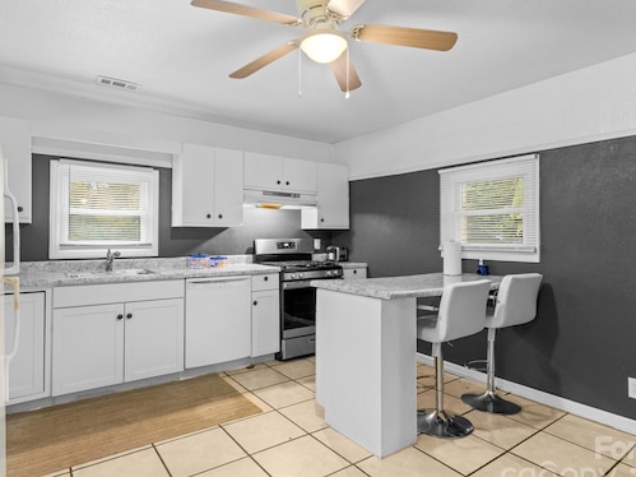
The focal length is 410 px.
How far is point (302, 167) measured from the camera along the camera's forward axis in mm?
4591

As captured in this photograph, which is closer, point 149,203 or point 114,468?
point 114,468

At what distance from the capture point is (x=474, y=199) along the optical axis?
3637 mm

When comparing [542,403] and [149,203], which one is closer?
[542,403]

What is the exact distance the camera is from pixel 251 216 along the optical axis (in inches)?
180

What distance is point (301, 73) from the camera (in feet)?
9.96

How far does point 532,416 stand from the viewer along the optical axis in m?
2.83

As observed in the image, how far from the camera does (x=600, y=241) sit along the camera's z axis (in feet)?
9.09

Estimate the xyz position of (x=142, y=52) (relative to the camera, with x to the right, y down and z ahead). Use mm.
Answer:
(-1157, -1220, 2683)

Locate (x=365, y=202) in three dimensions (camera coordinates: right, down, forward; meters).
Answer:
(0.55, -0.43, 4.78)

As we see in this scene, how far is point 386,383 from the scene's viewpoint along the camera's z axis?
228 cm

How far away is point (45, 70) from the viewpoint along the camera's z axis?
295 centimetres

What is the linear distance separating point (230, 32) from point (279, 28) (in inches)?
11.8

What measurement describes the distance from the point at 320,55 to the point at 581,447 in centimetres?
271

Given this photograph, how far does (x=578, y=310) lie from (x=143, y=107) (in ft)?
13.0

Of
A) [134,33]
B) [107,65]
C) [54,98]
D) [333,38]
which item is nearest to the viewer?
[333,38]

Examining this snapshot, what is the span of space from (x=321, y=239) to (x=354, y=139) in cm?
128

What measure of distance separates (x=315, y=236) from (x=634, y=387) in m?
3.37

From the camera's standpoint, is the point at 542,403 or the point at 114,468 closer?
the point at 114,468

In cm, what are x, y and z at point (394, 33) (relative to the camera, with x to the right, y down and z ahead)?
(37, -98, 195)

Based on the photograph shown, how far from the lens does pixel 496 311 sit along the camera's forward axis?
273 cm

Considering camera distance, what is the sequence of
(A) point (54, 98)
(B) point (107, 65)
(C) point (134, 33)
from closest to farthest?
(C) point (134, 33) → (B) point (107, 65) → (A) point (54, 98)

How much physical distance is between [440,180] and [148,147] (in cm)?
273
